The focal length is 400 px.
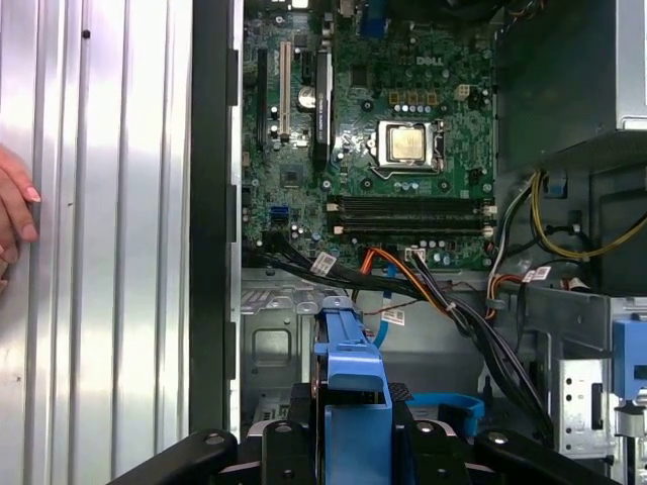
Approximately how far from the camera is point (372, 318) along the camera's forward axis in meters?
0.345

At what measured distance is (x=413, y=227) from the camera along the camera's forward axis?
377mm

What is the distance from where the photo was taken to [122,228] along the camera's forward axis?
38.4cm

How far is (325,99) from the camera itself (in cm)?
31.0

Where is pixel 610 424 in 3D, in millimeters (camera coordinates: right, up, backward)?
(178, -109, -244)

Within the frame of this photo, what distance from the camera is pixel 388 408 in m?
0.122

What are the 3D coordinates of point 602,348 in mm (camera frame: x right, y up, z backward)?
(178, -63, -251)

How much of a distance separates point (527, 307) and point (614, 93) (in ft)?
0.556

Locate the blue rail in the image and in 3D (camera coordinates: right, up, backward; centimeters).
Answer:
(353, 369), at (1.0, -3.8, -12.6)

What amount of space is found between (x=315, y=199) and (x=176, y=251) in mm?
144

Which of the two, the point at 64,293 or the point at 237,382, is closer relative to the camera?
the point at 237,382

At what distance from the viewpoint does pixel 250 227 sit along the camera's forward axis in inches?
14.64

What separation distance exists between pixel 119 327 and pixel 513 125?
0.420 metres

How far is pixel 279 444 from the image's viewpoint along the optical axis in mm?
102

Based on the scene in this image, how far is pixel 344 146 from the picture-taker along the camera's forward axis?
381 mm

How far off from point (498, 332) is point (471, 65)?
0.845ft

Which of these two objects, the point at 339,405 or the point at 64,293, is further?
the point at 64,293

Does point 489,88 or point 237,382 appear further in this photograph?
point 489,88
